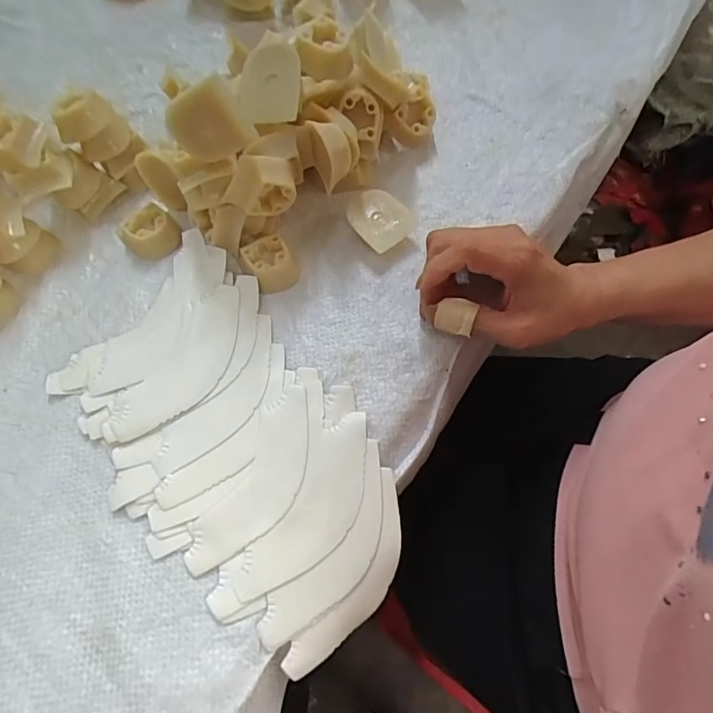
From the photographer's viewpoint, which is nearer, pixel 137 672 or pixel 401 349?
pixel 137 672

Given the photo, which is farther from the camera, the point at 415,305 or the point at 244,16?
the point at 244,16

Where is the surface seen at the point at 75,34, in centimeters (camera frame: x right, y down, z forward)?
(-26.2, -30.0, 44.3)

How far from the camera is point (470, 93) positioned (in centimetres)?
40.0

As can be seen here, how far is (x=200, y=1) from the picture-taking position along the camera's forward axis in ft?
1.484

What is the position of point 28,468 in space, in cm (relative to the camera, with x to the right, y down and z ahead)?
(-20.2, 6.9, 29.2)

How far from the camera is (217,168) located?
29.5cm

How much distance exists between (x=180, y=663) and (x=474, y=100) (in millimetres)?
447

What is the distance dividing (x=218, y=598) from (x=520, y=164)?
0.368m

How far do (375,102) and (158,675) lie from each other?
368 millimetres

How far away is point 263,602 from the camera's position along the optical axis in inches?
10.10

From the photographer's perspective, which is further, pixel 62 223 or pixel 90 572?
pixel 62 223

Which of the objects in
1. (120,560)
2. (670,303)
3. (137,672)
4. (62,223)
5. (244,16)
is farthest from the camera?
(244,16)

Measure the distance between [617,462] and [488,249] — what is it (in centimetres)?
14.3

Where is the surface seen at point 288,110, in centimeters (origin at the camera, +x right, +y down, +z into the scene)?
(-4.1, -14.9, 28.7)

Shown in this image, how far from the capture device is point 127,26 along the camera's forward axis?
17.74 inches

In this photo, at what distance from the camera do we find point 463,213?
1.173 feet

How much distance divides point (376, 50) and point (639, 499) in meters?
0.387

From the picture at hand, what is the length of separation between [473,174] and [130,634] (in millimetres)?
380

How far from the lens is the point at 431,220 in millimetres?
352

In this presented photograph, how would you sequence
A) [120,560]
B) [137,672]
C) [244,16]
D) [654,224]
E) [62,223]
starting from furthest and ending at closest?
[654,224], [244,16], [62,223], [120,560], [137,672]

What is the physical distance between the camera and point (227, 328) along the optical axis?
31.3 centimetres

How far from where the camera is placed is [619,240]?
1201mm
